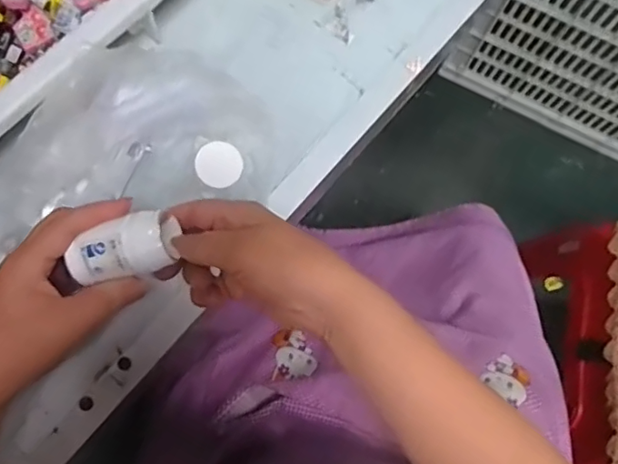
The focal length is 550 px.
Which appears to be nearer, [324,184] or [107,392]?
[107,392]

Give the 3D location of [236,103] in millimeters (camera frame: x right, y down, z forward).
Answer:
(-60, -107, 462)

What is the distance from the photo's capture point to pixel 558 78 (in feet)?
3.591

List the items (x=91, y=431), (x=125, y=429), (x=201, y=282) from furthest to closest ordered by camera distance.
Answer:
1. (x=125, y=429)
2. (x=91, y=431)
3. (x=201, y=282)

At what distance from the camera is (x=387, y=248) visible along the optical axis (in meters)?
0.652

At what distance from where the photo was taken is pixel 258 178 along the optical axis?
46.1 cm

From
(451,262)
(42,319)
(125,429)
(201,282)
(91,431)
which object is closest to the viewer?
(42,319)

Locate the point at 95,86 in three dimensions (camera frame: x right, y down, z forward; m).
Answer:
(-0.152, -0.104, 0.395)

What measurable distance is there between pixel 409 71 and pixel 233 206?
236 millimetres

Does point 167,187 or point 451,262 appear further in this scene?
point 451,262

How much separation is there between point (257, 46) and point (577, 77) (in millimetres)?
820

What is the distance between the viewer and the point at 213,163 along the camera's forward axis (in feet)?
1.456

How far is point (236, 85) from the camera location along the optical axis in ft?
1.500

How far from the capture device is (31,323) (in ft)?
1.061

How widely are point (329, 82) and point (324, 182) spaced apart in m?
0.091

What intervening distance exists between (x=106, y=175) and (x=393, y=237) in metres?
0.348

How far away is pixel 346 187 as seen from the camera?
1114mm

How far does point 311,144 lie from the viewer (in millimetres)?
471

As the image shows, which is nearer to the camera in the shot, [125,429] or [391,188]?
[125,429]

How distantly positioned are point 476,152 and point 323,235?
56.6 centimetres

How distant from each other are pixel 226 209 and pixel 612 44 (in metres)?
0.881

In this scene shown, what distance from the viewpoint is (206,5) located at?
0.487 m

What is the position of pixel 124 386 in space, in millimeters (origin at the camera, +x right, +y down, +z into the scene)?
(-139, 116, 417)
